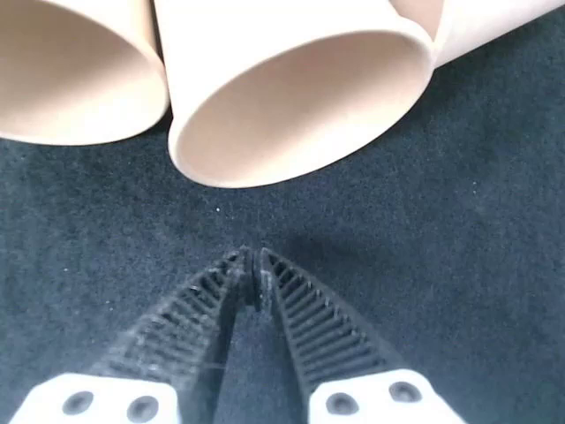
Q: If I'm looking through this camera, how far away is pixel 240,218? Answer in centimetres. Tell me briefly.
A: Roughly 14.7 centimetres from the viewpoint.
Q: I need the actual distance from pixel 410,232 to pixel 109,89, not the on-screen one. Answer in centimetres. Tell me briefly.
A: approx 11.9 centimetres
Q: Pixel 38,225 is how far from the camera? Answer in centimetres. Tell me briefly.
A: 14.4 centimetres, roughly.
